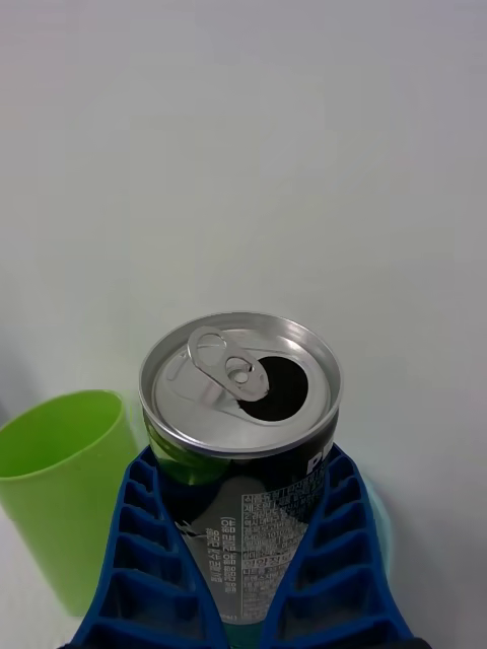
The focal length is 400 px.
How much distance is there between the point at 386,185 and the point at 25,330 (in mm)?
689

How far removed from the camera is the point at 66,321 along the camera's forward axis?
1.936 ft

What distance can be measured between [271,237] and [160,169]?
0.118 m

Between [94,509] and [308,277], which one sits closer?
[308,277]

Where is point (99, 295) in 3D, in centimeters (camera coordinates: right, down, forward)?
(-16.9, -3.9, 48.3)

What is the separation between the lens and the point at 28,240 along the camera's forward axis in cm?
55.9

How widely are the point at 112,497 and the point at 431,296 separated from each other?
0.382 metres

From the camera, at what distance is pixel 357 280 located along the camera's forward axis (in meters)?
0.245

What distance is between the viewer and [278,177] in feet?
0.828

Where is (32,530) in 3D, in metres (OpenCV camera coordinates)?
(-0.218, 0.215, 0.416)

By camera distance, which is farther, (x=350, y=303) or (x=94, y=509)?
(x=94, y=509)

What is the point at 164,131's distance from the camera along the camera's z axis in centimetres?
30.3

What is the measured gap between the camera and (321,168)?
0.759ft

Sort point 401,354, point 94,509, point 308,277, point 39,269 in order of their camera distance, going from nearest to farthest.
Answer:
point 401,354
point 308,277
point 94,509
point 39,269

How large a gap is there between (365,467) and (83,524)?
0.996ft

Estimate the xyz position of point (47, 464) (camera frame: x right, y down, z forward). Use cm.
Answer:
(-25.1, 18.0, 51.7)

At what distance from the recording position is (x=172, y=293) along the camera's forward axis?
38.0cm

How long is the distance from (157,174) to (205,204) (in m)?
0.056

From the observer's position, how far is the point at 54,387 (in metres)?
0.735

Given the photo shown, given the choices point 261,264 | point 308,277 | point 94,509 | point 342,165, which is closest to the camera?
point 342,165

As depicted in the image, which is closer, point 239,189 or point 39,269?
point 239,189

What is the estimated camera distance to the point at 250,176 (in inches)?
10.49

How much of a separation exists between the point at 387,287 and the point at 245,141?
0.131 meters
